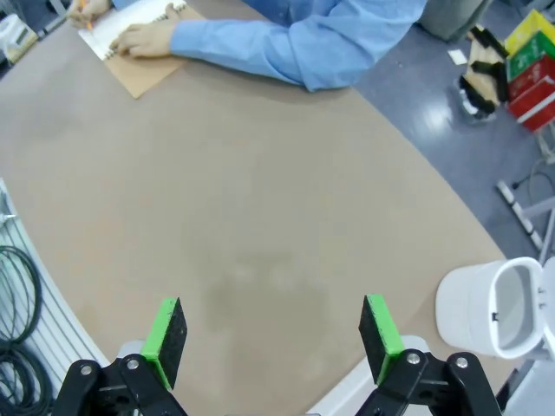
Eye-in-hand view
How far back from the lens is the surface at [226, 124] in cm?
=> Around 48.1 cm.
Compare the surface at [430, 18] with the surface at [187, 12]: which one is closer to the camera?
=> The surface at [187, 12] is closest.
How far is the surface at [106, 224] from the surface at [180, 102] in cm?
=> They're about 23.1 cm apart.
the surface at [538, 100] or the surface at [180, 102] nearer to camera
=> The closer one is the surface at [180, 102].
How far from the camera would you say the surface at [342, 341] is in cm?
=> I'd estimate 42.4 cm.
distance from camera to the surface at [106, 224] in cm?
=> Estimated at 43.6 cm.
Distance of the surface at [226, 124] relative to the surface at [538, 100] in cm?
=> That's roughly 202.2 cm.
